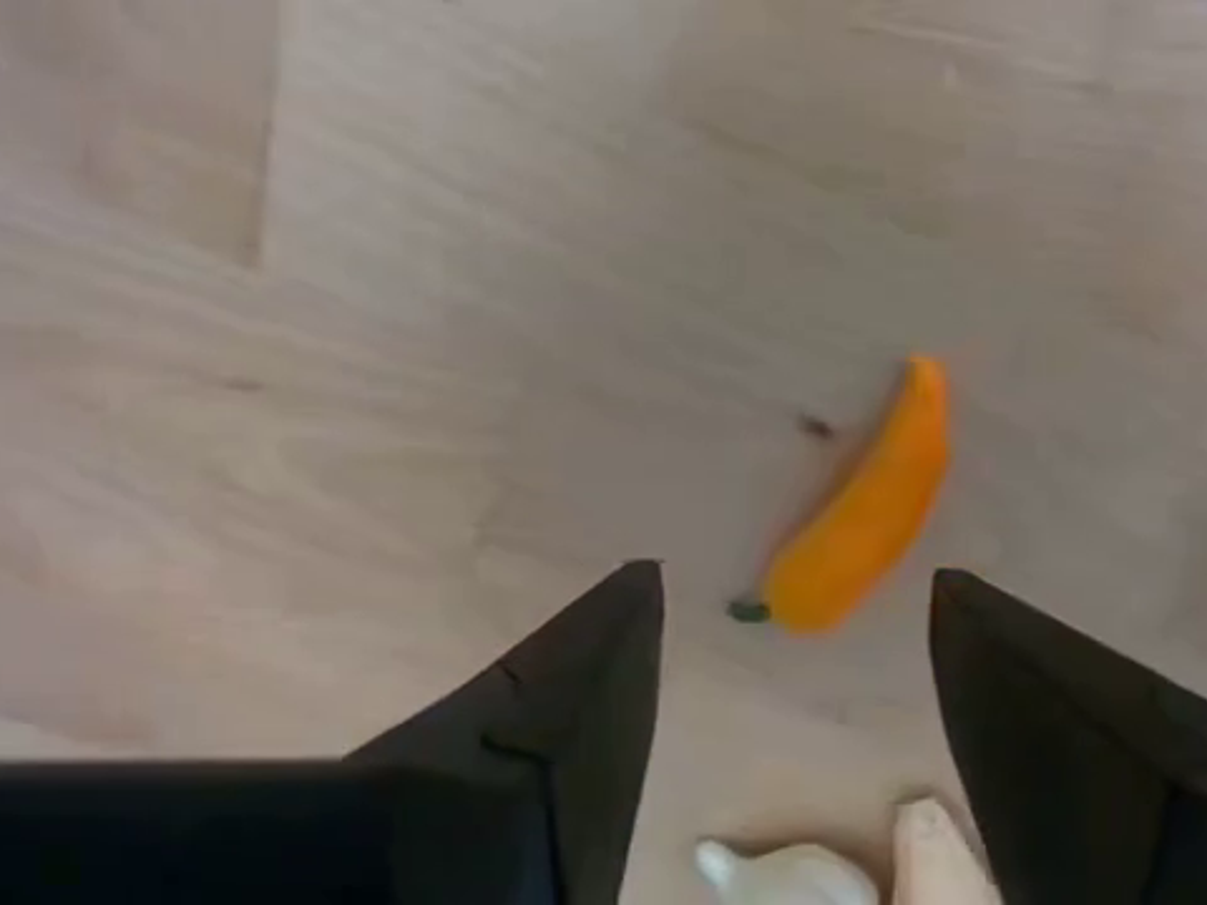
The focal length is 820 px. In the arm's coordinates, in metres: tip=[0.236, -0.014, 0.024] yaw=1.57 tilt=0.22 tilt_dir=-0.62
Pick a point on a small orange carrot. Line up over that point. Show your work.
Small orange carrot: at (863, 526)
Where the gripper would land: (815, 473)
Gap right in the picture ~ 0.008 m
Gap up in the picture ~ -0.004 m
Picture right, in the arm's axes = (cos(yaw), sin(yaw)) = (cos(1.57), sin(1.57)) = (0.001, 1.000)
Picture up, in the arm's axes = (-sin(yaw), cos(yaw)) = (-1.000, 0.001)
Move = gap right * picture right + gap up * picture up = 0.008 * (0.001, 1.000) + (-0.004) * (-1.000, 0.001) = (0.004, 0.008) m
Target = tip + move = (0.236, -0.014) + (0.004, 0.008) = (0.240, -0.006) m
Distance to move = sqrt(0.004**2 + 0.008**2) = 0.009 m
Lined up to begin with (within 0.02 m)? 0.009 < 0.02, so yes
